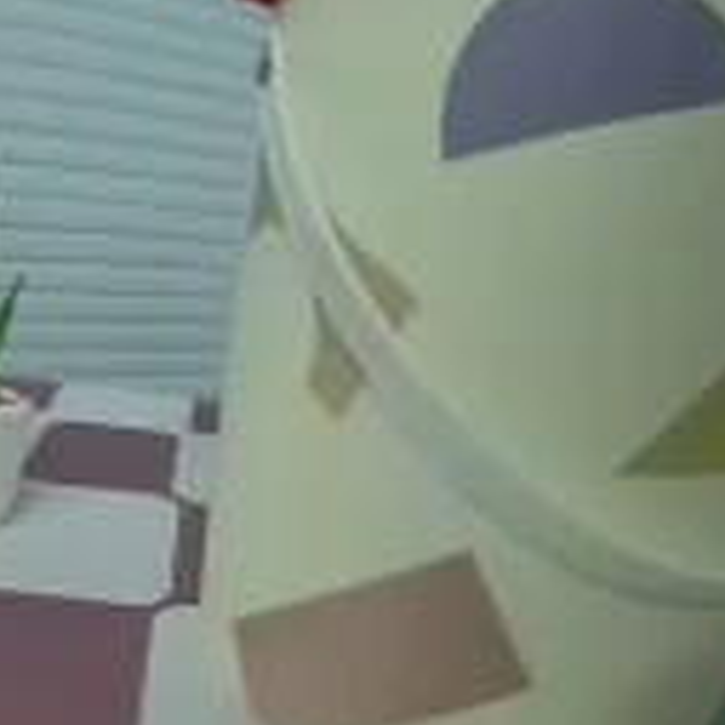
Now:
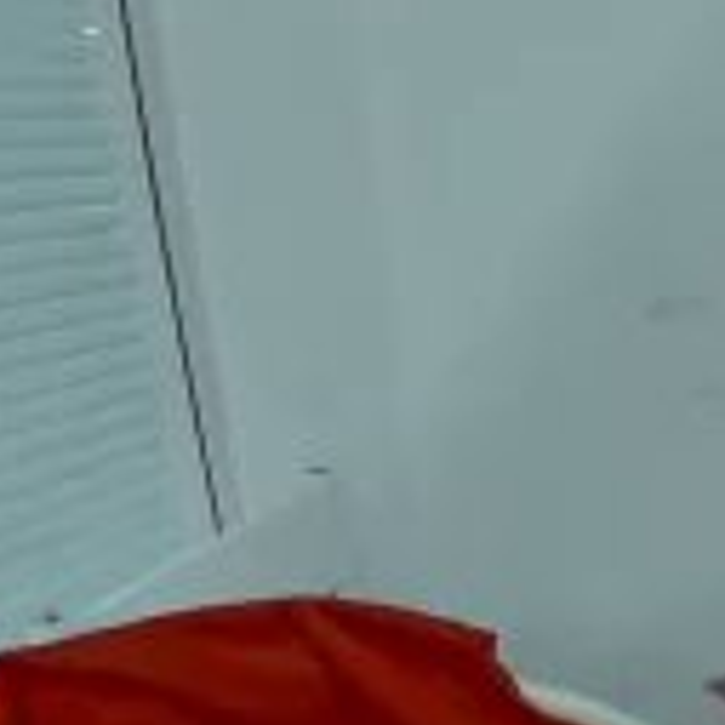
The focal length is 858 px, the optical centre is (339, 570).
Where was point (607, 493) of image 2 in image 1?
out of view
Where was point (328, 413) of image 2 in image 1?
hidden
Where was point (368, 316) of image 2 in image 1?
hidden
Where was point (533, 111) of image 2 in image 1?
out of view
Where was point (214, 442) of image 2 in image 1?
hidden
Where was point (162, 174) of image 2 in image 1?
out of view
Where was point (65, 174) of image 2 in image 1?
out of view
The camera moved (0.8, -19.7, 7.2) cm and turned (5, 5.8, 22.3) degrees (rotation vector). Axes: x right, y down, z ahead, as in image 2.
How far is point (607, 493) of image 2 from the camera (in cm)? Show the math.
Match in image 1: out of view, so can't triangulate
Estimated depth ≈ 83.0 cm
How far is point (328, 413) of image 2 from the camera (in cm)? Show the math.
Match in image 1: hidden, so can't triangulate
Estimated depth ≈ 82.9 cm
